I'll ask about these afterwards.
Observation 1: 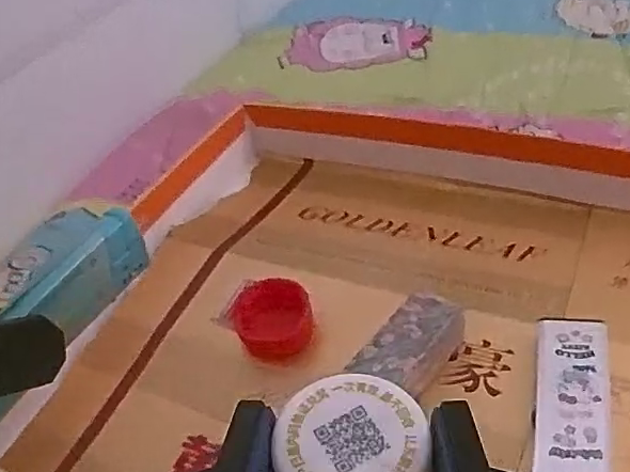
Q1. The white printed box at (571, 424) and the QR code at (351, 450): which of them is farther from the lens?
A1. The white printed box.

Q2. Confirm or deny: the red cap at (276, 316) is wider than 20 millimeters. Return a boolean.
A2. True

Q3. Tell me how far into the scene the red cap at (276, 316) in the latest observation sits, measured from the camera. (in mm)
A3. About 246 millimeters.

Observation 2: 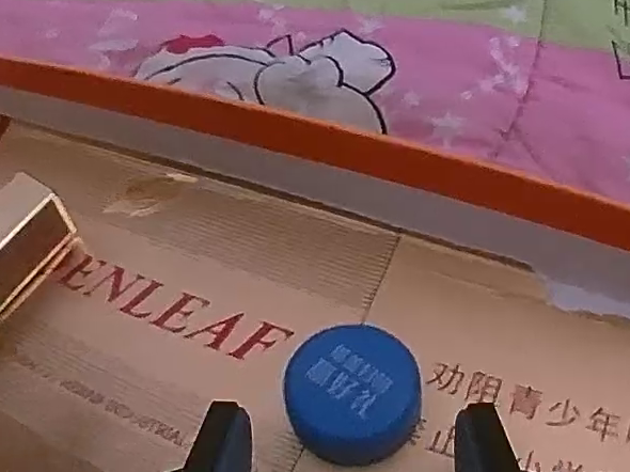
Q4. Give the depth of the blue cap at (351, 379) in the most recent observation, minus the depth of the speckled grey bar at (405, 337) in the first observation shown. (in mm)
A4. -82 millimeters.

